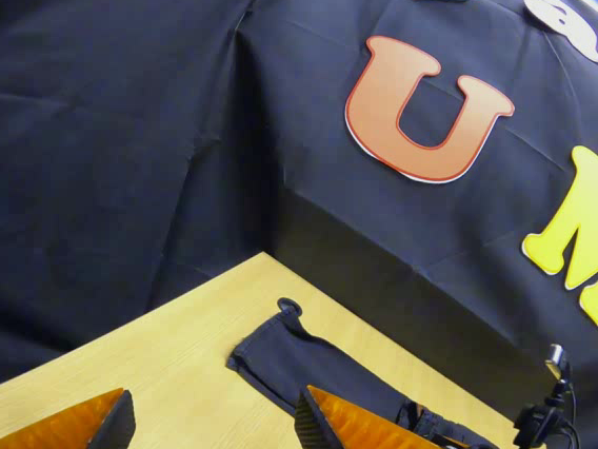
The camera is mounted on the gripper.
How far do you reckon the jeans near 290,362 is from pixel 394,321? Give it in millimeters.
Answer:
308
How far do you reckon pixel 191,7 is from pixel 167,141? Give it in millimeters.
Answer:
331
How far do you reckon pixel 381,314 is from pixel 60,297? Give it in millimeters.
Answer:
724
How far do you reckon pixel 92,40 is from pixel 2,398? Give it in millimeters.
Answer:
622
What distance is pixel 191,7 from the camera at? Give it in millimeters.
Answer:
513
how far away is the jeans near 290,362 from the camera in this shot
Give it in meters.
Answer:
0.436
